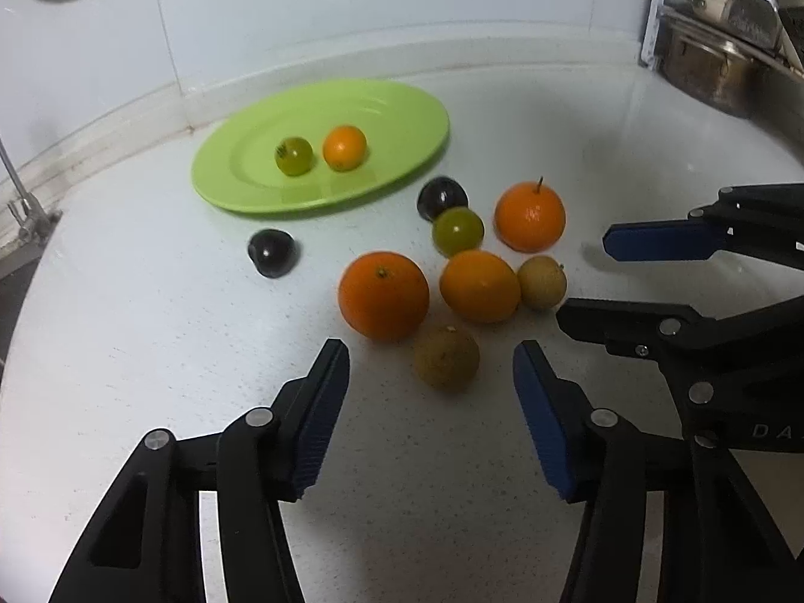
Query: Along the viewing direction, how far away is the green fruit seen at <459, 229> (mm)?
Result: 183 millimeters.
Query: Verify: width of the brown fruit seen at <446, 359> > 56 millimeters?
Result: No.
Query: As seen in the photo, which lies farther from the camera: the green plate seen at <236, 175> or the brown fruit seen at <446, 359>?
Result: The green plate.
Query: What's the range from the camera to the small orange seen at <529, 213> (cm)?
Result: 18.2 centimeters.
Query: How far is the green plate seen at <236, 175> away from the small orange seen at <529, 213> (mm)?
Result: 205 millimeters.
